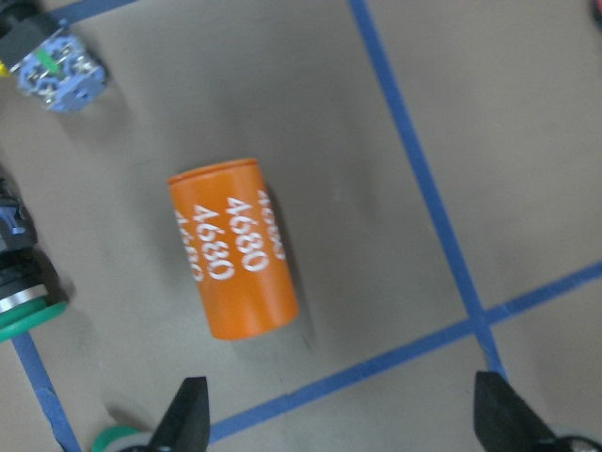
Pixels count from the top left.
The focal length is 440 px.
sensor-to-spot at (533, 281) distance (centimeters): 26.3
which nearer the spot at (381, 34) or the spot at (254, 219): spot at (254, 219)
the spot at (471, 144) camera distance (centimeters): 25.5
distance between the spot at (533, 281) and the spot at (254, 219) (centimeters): 17.6
